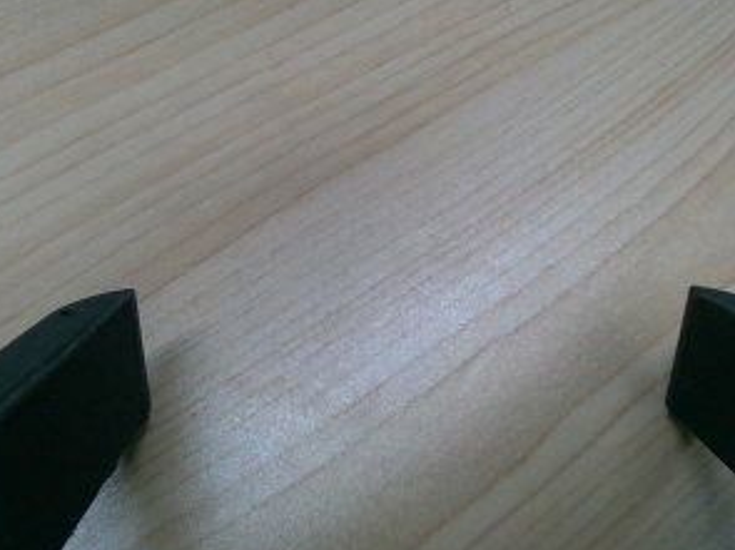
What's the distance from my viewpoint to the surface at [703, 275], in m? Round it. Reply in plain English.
Around 0.11 m.
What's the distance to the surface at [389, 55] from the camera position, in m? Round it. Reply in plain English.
Roughly 0.14 m from the viewpoint.
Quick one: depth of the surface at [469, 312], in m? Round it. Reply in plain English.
It's roughly 0.10 m from the lens.
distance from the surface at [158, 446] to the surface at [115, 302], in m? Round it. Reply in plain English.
0.03 m or so.
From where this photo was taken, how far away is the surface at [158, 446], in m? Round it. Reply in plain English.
Depth: 0.09 m.
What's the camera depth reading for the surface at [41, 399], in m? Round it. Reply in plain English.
The depth is 0.06 m.
